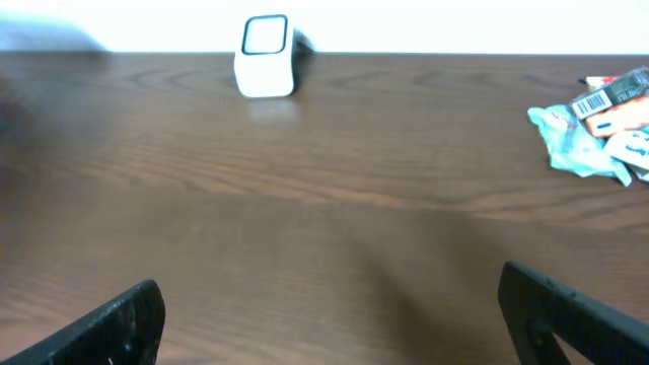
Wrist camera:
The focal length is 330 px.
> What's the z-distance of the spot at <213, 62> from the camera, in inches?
Roughly 24.8 inches from the viewpoint.
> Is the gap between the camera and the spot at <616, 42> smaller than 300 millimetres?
No.
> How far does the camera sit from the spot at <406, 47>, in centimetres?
The spot at <406, 47> sits about 57.7 centimetres away.
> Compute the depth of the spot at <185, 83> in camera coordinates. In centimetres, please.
I'd say 58.9 centimetres.
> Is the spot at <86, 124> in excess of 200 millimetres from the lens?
Yes.
